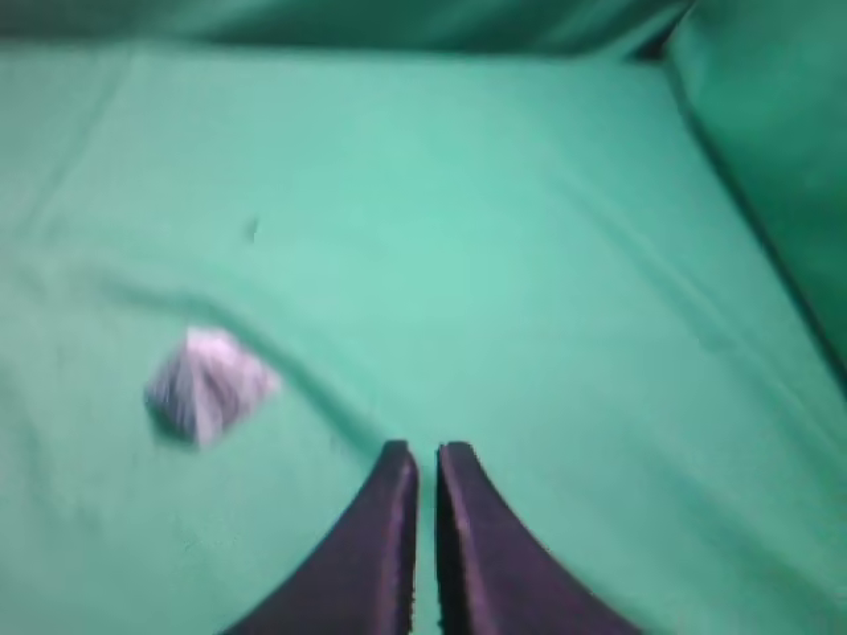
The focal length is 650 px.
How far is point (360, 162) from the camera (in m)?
0.566
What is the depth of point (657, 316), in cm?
44.2
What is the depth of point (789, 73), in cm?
45.2
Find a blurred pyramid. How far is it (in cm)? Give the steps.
Location: (207, 385)
Endpoints: (172, 434), (243, 347)
Apparent span = √((243 - 172)² + (434 - 347)²) = 112 px
True span ≈ 6.6 cm
Distance = focal length × true span / apparent span = 650 × 6.6 / 112 = 38.3 cm
